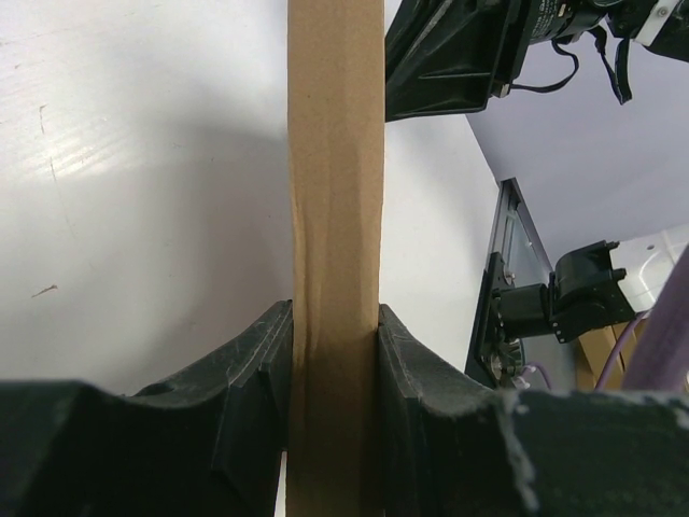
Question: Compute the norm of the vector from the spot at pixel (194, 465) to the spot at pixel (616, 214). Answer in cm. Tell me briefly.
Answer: Around 79.5 centimeters.

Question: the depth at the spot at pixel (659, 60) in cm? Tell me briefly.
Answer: Somewhere near 54.7 centimeters.

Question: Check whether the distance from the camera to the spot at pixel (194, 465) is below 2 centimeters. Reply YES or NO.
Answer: NO

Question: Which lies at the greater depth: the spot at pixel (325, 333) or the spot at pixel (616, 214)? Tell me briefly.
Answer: The spot at pixel (616, 214) is farther.

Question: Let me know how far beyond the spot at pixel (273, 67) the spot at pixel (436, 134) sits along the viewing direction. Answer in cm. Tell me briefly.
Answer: 22.5 centimeters.

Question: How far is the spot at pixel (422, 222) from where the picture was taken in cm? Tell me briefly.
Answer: Around 42.9 centimeters.

